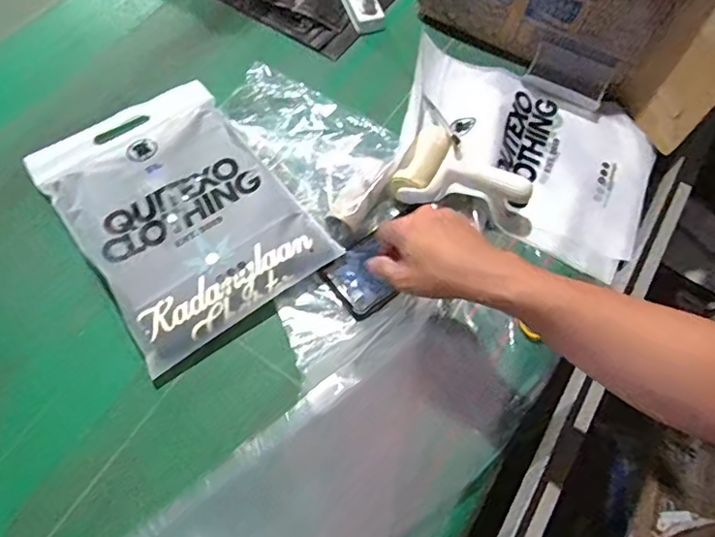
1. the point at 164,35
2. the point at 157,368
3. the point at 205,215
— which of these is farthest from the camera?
the point at 164,35

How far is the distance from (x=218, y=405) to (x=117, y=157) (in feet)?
1.086

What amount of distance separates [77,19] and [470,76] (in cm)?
61.7

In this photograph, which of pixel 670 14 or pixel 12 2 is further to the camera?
pixel 12 2

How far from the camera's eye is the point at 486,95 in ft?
2.483

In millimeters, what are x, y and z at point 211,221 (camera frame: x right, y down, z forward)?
(-171, -55, 637)

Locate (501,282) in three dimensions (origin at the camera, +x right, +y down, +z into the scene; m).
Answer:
(0.120, 0.012, 0.451)

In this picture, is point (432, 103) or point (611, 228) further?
point (432, 103)

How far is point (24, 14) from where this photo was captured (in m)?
0.870

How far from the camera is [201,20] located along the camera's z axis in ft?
2.732

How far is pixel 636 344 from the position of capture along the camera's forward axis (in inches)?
16.79

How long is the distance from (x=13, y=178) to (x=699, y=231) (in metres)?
1.812

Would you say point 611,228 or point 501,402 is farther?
point 611,228

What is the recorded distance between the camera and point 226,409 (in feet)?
1.893

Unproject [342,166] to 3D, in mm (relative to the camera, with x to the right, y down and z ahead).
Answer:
(-18, -125, 661)

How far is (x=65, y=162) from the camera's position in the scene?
2.239 ft

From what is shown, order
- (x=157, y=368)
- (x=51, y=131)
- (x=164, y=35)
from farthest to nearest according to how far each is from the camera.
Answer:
(x=164, y=35), (x=51, y=131), (x=157, y=368)

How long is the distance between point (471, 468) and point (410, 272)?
23.2cm

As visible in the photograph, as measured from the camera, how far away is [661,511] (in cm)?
140.5

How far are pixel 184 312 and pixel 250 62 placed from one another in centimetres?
40.7

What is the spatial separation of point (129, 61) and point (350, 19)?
335 millimetres

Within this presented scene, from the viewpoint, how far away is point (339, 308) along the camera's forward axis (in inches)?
24.30

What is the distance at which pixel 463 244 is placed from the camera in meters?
0.475
